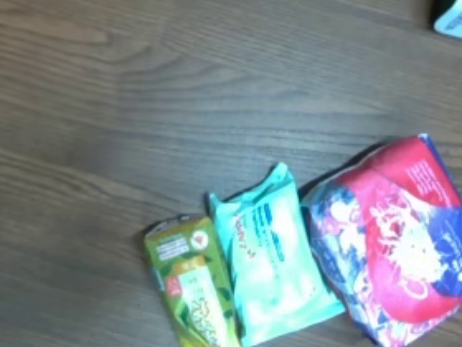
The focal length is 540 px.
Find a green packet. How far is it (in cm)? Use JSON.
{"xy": [286, 299], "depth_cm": 43.1}
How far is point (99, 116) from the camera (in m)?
0.468
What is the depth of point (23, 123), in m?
0.462
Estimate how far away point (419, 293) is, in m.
0.406
